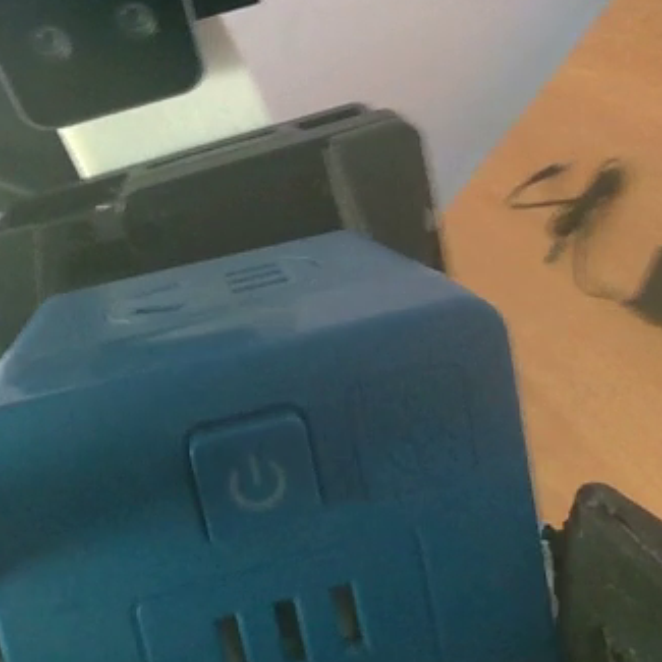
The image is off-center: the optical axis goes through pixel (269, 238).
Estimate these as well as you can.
Question: camera frame (x forward, y right, z down): where is the blue cube socket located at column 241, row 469 relative to the fingertip point, in inches?
Answer: (-0.6, -0.1, -0.4)

